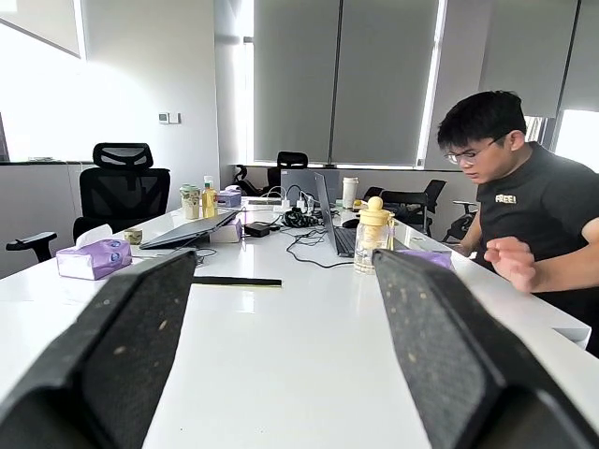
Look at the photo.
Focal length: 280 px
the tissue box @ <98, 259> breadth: 79 mm
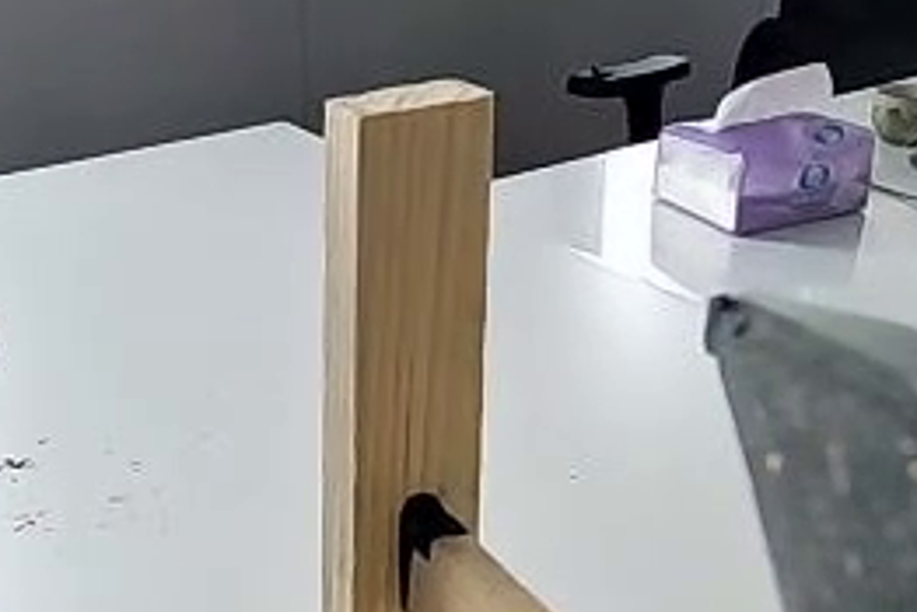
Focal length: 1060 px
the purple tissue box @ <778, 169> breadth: 77 mm
